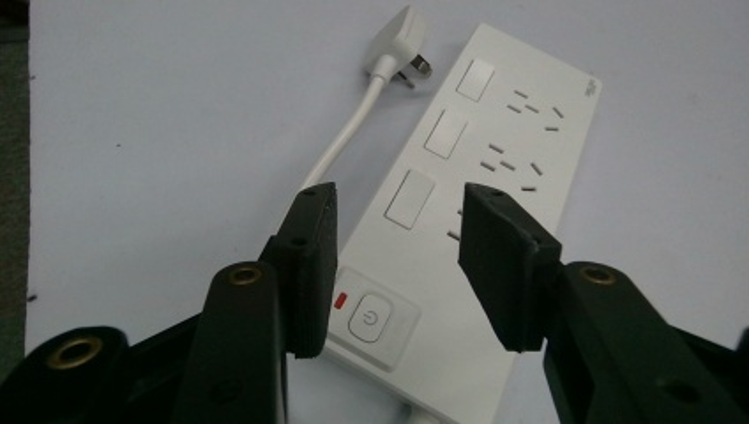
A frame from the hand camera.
Operator: Width of the round power button please.
Robot: 0.013 m.
Operator: At what distance from the camera does the plug appear?
A: 0.362 m B: 0.117 m C: 0.206 m
Robot: C: 0.206 m
